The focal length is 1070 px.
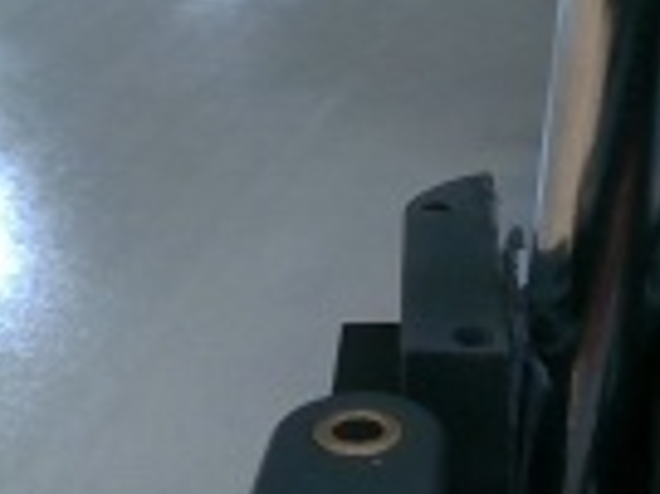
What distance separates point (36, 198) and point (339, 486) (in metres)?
0.218

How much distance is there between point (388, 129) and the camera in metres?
0.292

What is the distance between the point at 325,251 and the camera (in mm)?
251

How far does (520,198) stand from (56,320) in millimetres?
114

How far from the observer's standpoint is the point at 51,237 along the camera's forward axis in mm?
258

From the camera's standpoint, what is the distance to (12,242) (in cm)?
25.8

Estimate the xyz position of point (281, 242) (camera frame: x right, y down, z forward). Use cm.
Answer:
(-1.1, -0.1, 25.5)

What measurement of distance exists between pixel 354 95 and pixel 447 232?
21.3cm

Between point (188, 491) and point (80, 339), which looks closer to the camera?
point (188, 491)

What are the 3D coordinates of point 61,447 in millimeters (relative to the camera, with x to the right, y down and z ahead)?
(-51, 38, 208)

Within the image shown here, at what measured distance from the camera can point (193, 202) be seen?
26.7cm

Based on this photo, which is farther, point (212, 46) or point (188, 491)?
point (212, 46)

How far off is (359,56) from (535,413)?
251mm

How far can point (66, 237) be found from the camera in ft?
0.847

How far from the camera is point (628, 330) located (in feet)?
0.266

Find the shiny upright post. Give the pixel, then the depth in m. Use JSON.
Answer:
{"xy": [647, 36], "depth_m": 0.070}

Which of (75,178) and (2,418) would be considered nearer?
(2,418)

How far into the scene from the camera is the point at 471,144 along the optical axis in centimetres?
28.5
